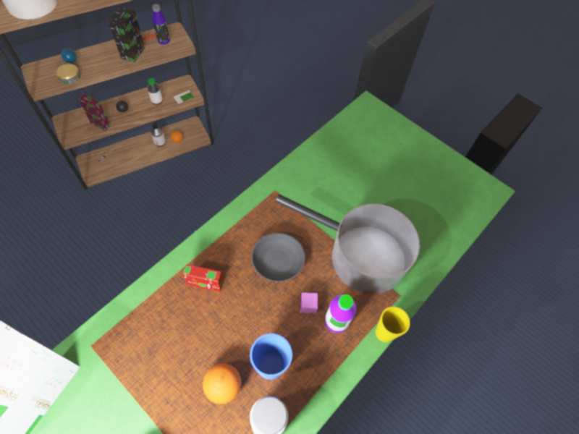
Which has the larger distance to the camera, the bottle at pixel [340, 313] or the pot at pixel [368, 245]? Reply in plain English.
Given the bottle at pixel [340, 313] and the pot at pixel [368, 245], the farther one from the lens is the pot.
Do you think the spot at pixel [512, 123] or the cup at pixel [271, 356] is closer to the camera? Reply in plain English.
The nearer to the camera, of the spot at pixel [512, 123] and the cup at pixel [271, 356], is the cup at pixel [271, 356].
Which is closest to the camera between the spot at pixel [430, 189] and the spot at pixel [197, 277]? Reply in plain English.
Weighing the spot at pixel [430, 189] against the spot at pixel [197, 277] for camera distance, the nearer is the spot at pixel [197, 277].
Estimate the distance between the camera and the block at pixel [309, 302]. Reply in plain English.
Looking through the camera, the block at pixel [309, 302] is about 42.6 inches away.
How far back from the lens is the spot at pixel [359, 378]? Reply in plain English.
The image puts the spot at pixel [359, 378] at a depth of 40.9 inches.
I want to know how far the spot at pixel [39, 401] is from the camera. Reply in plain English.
The spot at pixel [39, 401] is at a depth of 36.6 inches.
